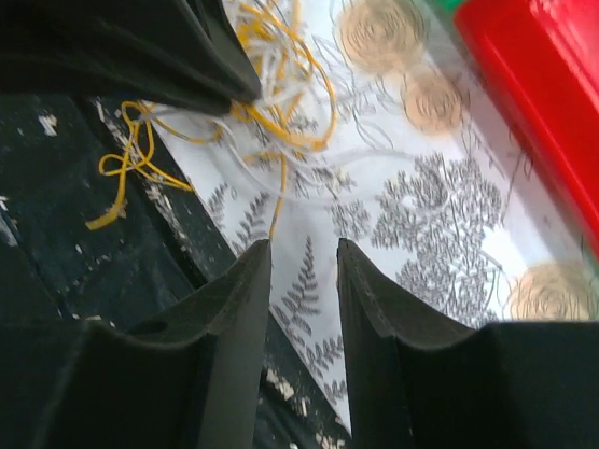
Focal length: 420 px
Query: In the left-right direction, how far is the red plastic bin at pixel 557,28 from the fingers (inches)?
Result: For the red plastic bin at pixel 557,28: 3.5 in right.
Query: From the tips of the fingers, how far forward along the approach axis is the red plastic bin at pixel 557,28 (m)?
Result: Something like 0.056 m.
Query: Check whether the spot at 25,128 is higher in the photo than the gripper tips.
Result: Yes.
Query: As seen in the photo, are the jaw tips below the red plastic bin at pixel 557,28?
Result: Yes.
